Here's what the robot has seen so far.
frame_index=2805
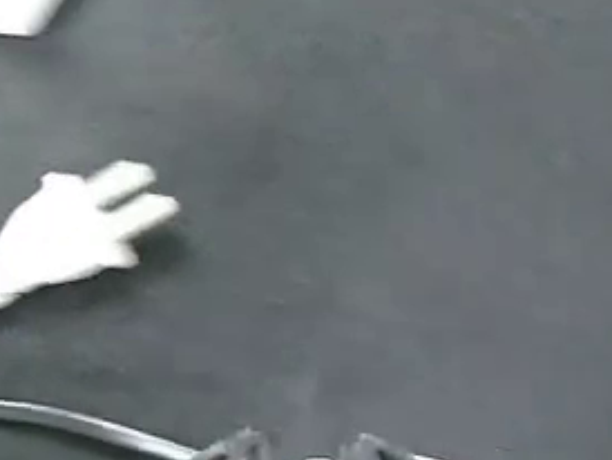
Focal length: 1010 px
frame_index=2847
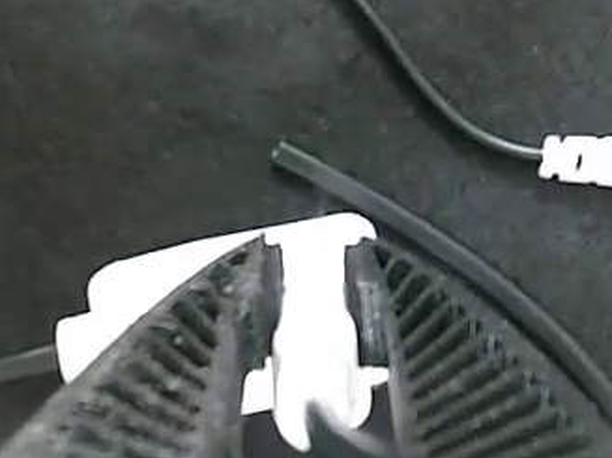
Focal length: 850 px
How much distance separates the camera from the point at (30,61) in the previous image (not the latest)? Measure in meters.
0.276 m
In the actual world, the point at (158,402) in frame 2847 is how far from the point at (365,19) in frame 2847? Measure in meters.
0.094 m
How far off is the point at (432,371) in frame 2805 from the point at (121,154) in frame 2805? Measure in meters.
0.096 m
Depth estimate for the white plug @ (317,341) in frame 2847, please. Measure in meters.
0.125 m
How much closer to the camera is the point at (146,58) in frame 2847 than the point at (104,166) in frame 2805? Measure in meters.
0.096 m
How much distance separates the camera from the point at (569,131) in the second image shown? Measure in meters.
0.166 m
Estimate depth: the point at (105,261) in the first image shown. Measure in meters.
0.240 m
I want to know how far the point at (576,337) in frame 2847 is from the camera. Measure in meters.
0.165 m
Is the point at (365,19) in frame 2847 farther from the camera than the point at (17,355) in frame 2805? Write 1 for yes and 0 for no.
0
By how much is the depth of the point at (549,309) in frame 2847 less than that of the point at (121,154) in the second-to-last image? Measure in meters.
0.096 m
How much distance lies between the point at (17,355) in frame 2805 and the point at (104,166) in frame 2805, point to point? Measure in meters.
0.053 m
